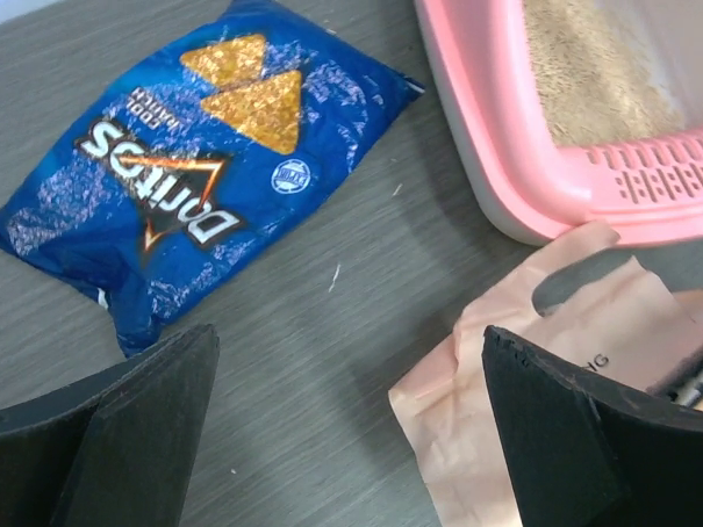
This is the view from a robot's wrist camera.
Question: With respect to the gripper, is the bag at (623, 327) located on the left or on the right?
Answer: right

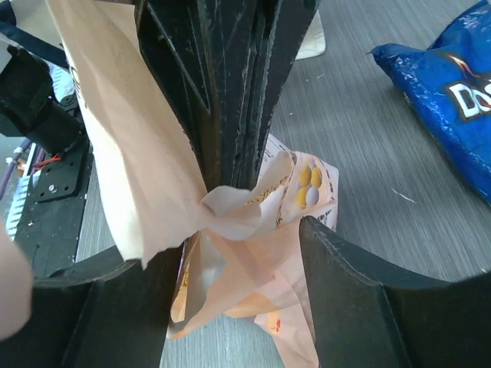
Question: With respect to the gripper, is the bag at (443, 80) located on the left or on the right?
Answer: right

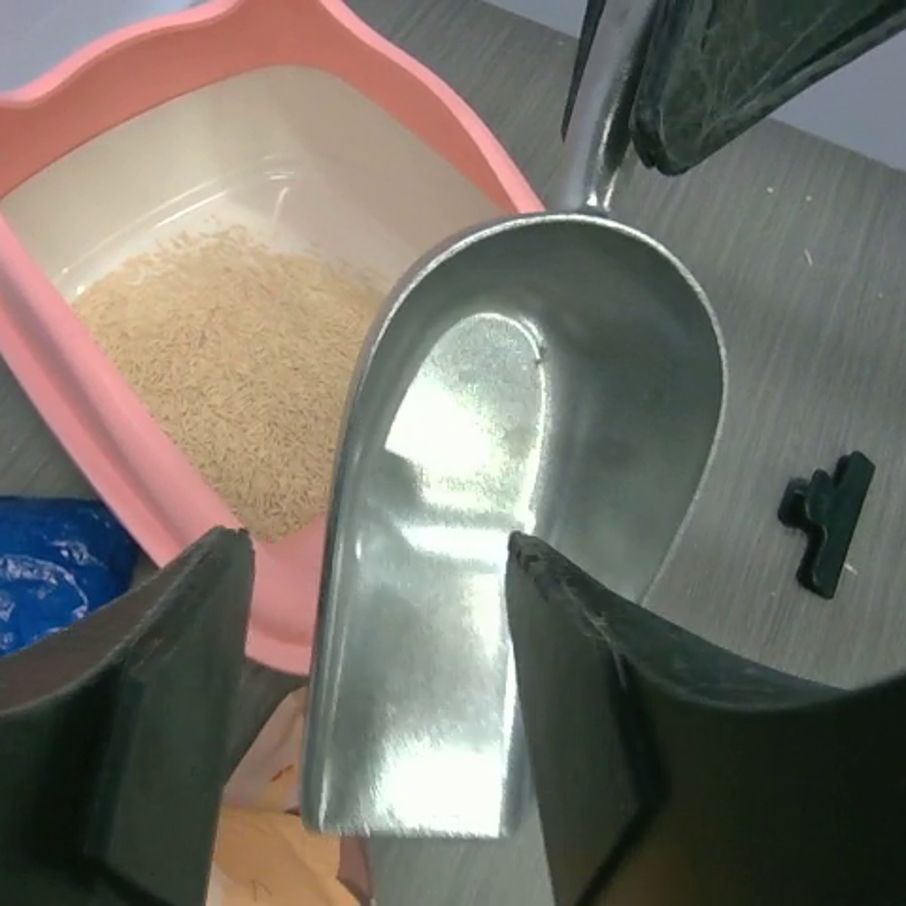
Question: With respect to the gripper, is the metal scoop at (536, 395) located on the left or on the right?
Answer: right

